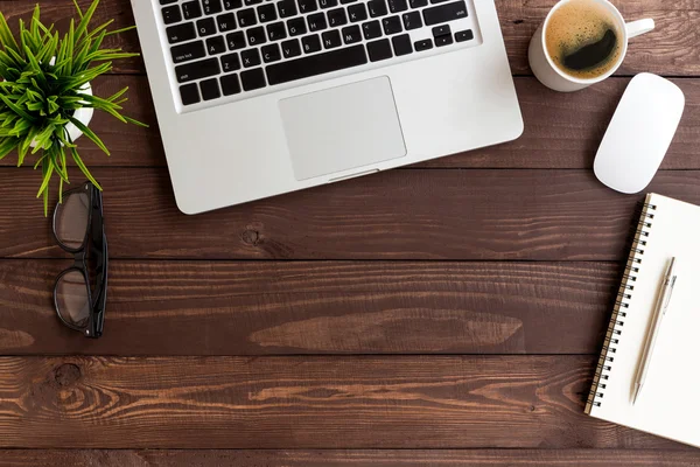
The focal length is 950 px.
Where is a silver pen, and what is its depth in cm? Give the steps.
Location: (656, 326)
Edges: (632, 404), (674, 257)
Apparent span = √((674 − 632)² + (404 − 257)²) = 153 px
True span ≈ 14.1 cm
Distance = focal length × true span / apparent span = 950 × 14.1 / 153 = 87.5 cm
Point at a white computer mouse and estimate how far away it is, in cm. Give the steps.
Location: (639, 133)
Edges: (614, 189), (664, 78)
Apparent span = √((664 − 614)² + (189 − 78)²) = 122 px
True span ≈ 11.3 cm
Distance = focal length × true span / apparent span = 950 × 11.3 / 122 = 88.0 cm
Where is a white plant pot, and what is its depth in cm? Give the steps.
Location: (79, 117)
Edges: (35, 146), (91, 86)
Apparent span = √((91 − 35)² + (146 − 86)²) = 82 px
True span ≈ 7.3 cm
Distance = focal length × true span / apparent span = 950 × 7.3 / 82 = 84.6 cm
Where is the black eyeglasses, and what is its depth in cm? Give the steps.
Location: (85, 251)
Edges: (81, 186), (85, 335)
Apparent span = √((85 − 81)² + (335 − 186)²) = 149 px
True span ≈ 13.7 cm
Distance = focal length × true span / apparent span = 950 × 13.7 / 149 = 87.3 cm
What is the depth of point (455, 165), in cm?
89.3
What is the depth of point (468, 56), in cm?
85.7
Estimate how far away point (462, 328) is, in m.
0.892
